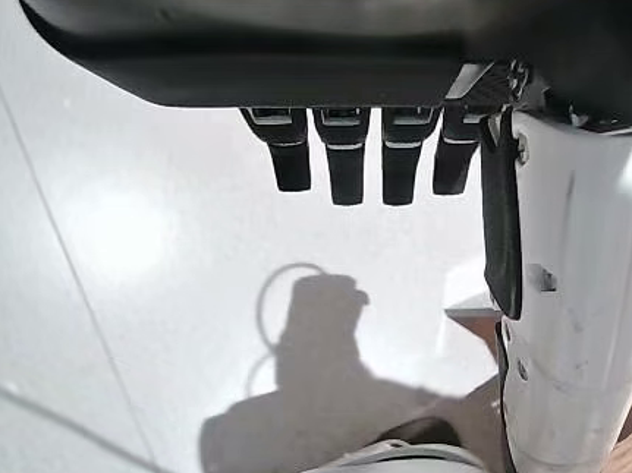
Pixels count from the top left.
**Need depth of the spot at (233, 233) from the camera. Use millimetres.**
approximately 624 mm

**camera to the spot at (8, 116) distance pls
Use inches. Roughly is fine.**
approximately 26 in

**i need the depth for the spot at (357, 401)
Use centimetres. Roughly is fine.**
approximately 57 cm

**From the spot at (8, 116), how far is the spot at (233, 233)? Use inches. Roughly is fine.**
approximately 13 in

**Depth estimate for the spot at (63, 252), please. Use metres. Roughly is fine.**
approximately 0.61 m

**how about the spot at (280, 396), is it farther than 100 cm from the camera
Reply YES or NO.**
NO

